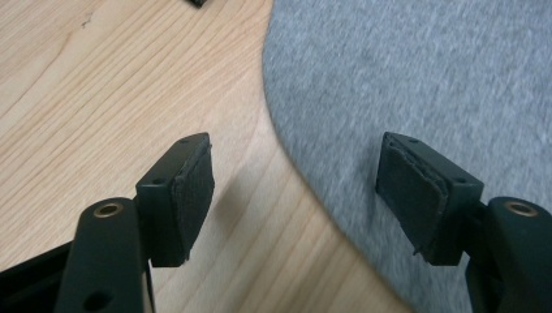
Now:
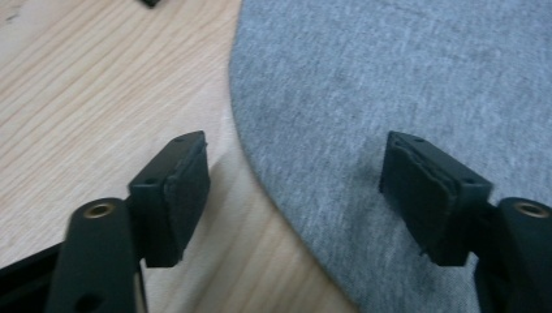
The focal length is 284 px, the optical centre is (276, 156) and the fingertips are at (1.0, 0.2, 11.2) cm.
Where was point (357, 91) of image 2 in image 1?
[383, 69]
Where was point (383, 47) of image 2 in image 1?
[408, 32]
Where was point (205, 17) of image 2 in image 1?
[245, 13]
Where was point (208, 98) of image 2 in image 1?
[249, 83]
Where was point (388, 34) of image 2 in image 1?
[414, 20]
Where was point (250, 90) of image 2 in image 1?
[280, 74]
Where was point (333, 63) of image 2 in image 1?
[360, 44]
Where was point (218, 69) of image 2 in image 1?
[257, 58]
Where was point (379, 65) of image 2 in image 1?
[404, 49]
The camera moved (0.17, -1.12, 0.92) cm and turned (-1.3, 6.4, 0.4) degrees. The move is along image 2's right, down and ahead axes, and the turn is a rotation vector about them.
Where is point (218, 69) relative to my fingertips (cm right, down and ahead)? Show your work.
Same point in image 1: (257, 58)
Lens distortion: small
Corrected for the turn = (257, 58) rotated by (1.3, -6.4, -0.4) degrees = (224, 50)
Shift in y = 50 − 69 = -19 px
Pixels from centre = 50 − 156 = -106 px
Depth = (focal length × move down − pixels from centre × move ahead) / shift = (284 × (-1.12) − (-106) × 0.92) / (-19) = (-318.08 − (-97.52)) / (-19) = -220.56 / (-19) = 11.6 cm
Right of the camera = (x − centre x) × depth / focal length = (218 − 276) × 11.6 / 284 = -2.4 cm
Down from the camera = (y − centre y) × depth / focal length = (69 − 156) × 11.6 / 284 = -3.6 cm
Offset = (right, down, depth) − fingertips = (-2.4, -3.6, 11.6) − (1.0, 0.2, 11.2) = (-3.4, -3.8, 0.4) cm
If I closed now, would that point be between the fingertips? no
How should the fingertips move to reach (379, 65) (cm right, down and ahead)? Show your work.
Same point in image 1: (404, 49)
Lens distortion: small, but the shift is too small to rely on once the turn is undone
Estimated depth ≈ 12.5 cm
Right of the camera = (x − centre x) × depth / focal length = (379 − 276) × 12.5 / 284 = 4.5 cm
Down from the camera = (y − centre y) × depth / focal length = (65 − 156) × 12.5 / 284 = -4.0 cm
Offset = (right, down, depth) − fingertips = (4.5, -4.0, 12.5) − (1.0, 0.2, 11.2) = (3.5, -4.2, 1.3) cm
If I closed now, would that point be between the fingertips? no
